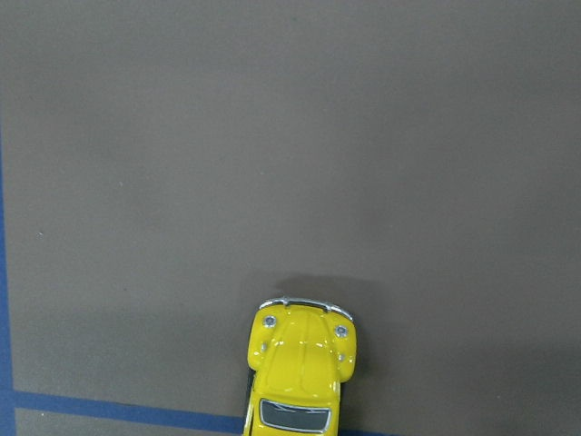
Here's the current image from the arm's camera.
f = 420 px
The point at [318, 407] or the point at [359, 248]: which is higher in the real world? the point at [318, 407]
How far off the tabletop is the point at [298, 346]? ~0.024 meters
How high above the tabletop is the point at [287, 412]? ~0.035 meters
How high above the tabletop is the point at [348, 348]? ~0.021 meters
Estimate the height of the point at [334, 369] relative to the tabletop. ~0.027 meters
